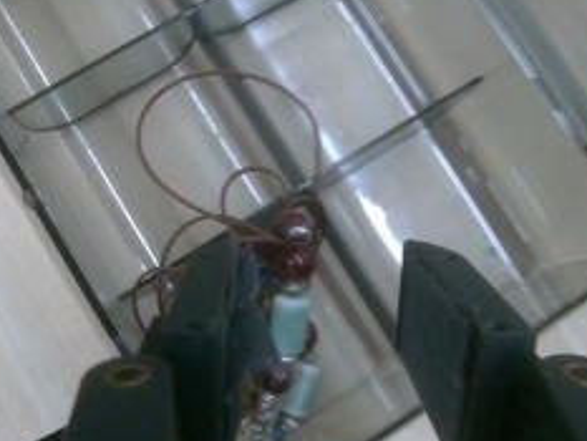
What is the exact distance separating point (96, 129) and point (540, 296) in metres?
0.151

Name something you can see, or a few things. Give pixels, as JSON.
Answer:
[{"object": "beaded bracelet", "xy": [285, 323]}]

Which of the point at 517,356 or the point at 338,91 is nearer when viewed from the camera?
the point at 517,356

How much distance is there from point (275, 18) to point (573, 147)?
4.21 inches

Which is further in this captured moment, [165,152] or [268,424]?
[165,152]

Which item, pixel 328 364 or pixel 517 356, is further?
pixel 328 364

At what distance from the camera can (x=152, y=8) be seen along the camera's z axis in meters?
0.179

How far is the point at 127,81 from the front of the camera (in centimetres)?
16.9

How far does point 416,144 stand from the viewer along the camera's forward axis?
7.11 inches

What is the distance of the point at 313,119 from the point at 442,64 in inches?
1.86

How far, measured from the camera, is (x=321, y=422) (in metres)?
0.166

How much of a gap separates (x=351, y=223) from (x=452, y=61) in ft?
0.210

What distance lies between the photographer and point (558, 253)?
0.181 meters

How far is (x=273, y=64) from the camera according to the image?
0.180 meters

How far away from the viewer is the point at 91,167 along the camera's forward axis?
170 millimetres

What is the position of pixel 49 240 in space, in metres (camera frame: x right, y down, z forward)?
(-0.076, 0.006, 0.166)

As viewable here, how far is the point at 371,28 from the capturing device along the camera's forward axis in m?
0.185

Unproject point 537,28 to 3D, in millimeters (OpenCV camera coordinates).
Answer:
(81, -64, 189)
